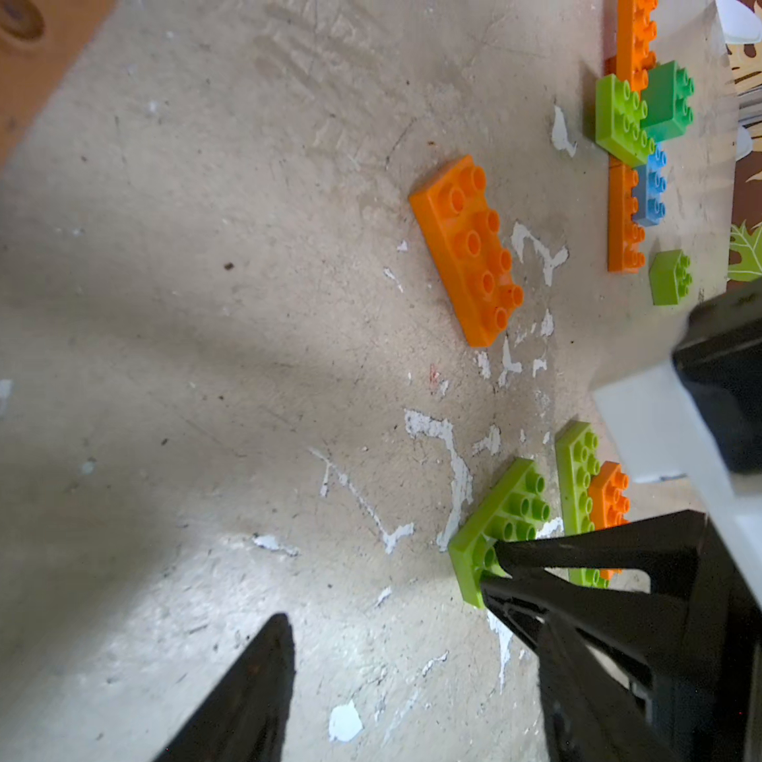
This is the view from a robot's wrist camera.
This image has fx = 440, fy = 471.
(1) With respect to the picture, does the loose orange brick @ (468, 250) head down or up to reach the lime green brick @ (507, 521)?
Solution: down
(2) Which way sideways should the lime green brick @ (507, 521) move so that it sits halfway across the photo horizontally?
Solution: left
